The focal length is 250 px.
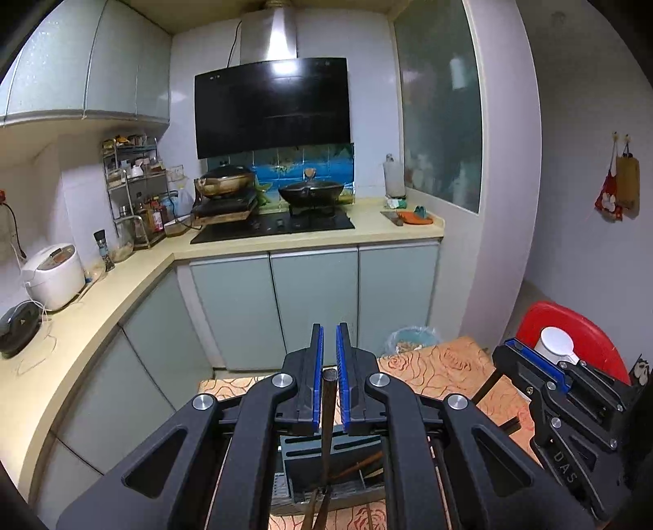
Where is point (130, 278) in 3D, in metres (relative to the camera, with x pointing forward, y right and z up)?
(0.723, -0.719, -0.030)

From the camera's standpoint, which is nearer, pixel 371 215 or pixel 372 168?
pixel 371 215

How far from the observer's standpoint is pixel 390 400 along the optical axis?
6.9cm

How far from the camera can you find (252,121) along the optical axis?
1119 millimetres

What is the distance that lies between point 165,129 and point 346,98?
3.599ft

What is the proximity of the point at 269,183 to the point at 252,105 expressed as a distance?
477 mm

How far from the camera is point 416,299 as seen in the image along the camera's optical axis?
3.830 ft

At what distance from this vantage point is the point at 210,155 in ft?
3.826

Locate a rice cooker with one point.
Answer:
[52, 274]

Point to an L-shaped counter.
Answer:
(103, 294)

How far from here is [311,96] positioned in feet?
3.576

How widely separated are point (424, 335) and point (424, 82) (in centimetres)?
127.3

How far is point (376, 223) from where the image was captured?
113.1cm

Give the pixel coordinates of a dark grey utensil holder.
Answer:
[327, 468]

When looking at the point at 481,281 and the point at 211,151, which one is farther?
the point at 211,151

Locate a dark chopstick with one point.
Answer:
(327, 427)

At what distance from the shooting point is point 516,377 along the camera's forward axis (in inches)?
4.19

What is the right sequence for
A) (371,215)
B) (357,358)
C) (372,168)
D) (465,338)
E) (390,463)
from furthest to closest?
(372,168) > (371,215) > (465,338) > (357,358) > (390,463)

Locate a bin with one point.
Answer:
(412, 338)

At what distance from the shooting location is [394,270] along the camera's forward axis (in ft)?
3.550

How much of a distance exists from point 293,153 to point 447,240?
95.3 cm

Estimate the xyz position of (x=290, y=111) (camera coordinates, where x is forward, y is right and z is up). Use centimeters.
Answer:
(111.8, -18.6, 83.2)
